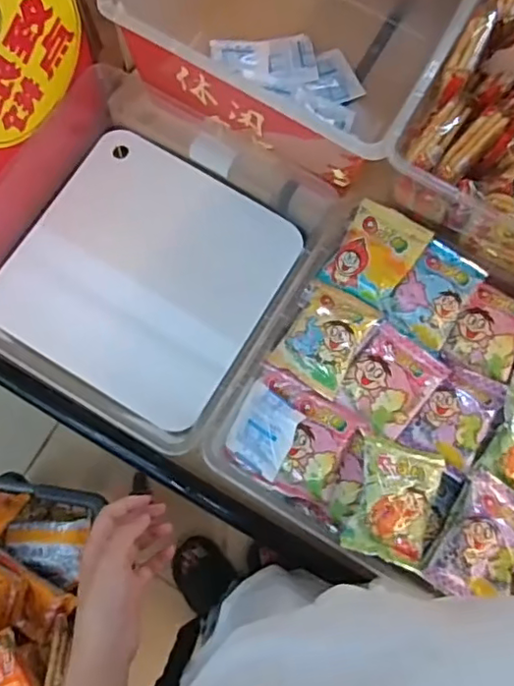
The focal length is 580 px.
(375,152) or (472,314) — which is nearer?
(375,152)

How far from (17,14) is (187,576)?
1.101 metres

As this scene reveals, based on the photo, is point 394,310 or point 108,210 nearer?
point 394,310

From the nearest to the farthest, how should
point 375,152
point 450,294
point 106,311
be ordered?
point 375,152 < point 450,294 < point 106,311

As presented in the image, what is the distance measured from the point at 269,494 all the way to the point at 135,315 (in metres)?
0.234

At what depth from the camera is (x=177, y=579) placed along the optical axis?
1247mm

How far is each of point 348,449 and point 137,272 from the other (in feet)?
0.951

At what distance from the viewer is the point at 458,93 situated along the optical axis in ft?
1.647

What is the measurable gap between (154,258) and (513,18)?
1.362ft

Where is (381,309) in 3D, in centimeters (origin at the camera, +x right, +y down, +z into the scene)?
(11.9, -3.3, 55.8)

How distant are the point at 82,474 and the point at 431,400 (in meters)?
1.013

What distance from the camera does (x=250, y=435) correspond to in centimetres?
54.2

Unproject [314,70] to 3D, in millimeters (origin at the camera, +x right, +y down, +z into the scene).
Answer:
(64, -311, 650)

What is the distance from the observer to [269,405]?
1.759ft

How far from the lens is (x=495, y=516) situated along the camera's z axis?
1.667 feet

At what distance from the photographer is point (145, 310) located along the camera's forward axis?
0.615m

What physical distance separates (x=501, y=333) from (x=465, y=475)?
0.137 metres

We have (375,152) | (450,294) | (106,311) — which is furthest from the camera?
(106,311)

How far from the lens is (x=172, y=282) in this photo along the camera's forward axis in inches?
24.65

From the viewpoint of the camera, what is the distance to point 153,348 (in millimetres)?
603

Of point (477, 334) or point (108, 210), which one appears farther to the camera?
point (108, 210)

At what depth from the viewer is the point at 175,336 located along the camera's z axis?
0.607 metres

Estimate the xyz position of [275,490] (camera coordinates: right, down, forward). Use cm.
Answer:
(1.6, 13.1, 52.1)
